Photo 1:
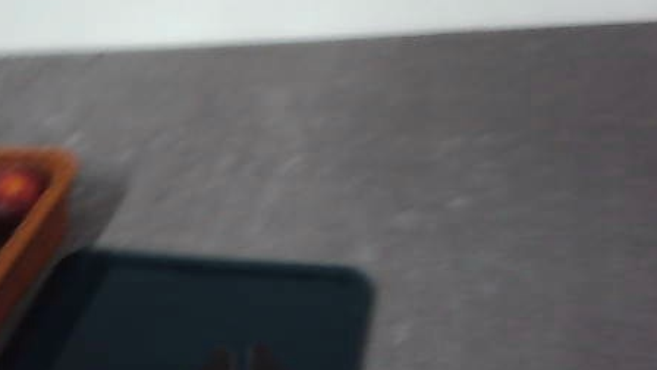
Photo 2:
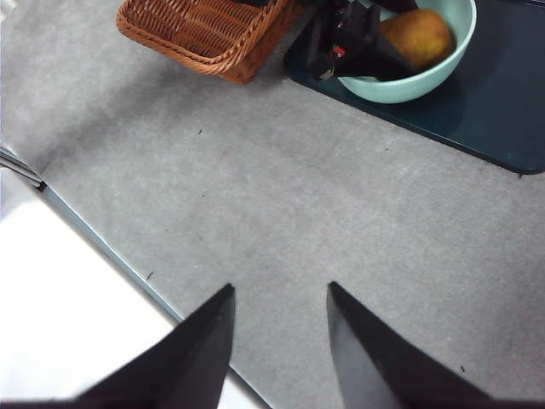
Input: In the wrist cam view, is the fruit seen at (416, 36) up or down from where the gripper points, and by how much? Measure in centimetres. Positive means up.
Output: +8.5
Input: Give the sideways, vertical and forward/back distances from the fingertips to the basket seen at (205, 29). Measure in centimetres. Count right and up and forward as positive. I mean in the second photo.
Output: (-8.8, +9.9, +40.1)
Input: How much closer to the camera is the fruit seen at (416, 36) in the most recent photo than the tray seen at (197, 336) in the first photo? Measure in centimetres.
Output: 17.1
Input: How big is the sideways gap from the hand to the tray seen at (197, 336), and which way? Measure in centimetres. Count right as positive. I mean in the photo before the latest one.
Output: -2.9
